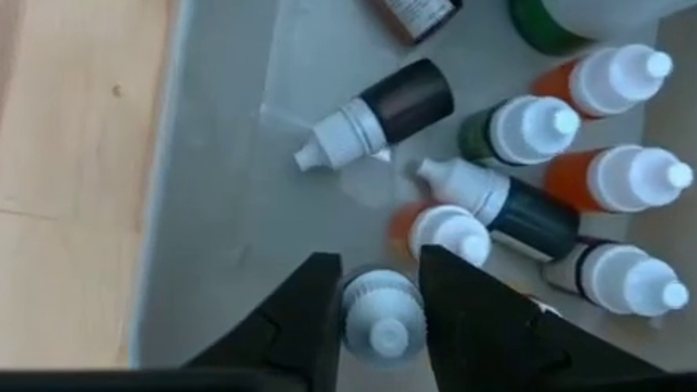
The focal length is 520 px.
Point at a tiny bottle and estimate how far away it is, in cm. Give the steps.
Pixel: (610, 80)
Edge pixels: (593, 53), (617, 114)
Span in the image = √((617 - 593)² + (114 - 53)²) = 66 px
Physical span ≈ 1.7 cm
Depth = focal length × physical span / span in the image = 520 × 1.7 / 66 = 13.4 cm
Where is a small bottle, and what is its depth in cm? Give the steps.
Pixel: (627, 179)
Edge pixels: (544, 179), (693, 179)
Span in the image = 693 - 544 = 149 px
Physical span ≈ 3.9 cm
Depth = focal length × physical span / span in the image = 520 × 3.9 / 149 = 13.6 cm
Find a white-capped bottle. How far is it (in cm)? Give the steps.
Pixel: (627, 282)
Edge pixels: (604, 309), (633, 247)
Span in the image = √((633 - 604)² + (309 - 247)²) = 68 px
Physical span ≈ 1.7 cm
Depth = focal length × physical span / span in the image = 520 × 1.7 / 68 = 13.0 cm
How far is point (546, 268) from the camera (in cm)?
15.3
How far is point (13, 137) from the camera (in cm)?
15.8
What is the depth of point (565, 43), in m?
0.149
